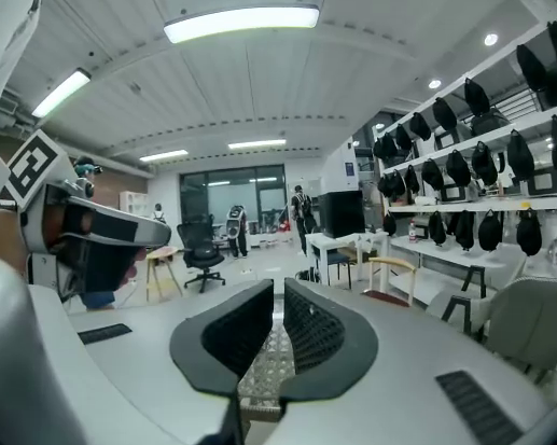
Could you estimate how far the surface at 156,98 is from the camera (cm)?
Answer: 157.8 centimetres.
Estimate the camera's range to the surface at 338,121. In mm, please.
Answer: Roughly 2799 millimetres from the viewpoint.
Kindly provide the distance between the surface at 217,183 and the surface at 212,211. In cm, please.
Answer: About 87.5 centimetres.
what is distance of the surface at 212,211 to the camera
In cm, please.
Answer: Roughly 474.2 centimetres.
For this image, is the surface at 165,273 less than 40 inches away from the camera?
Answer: No.
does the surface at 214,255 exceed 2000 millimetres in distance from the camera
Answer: Yes.
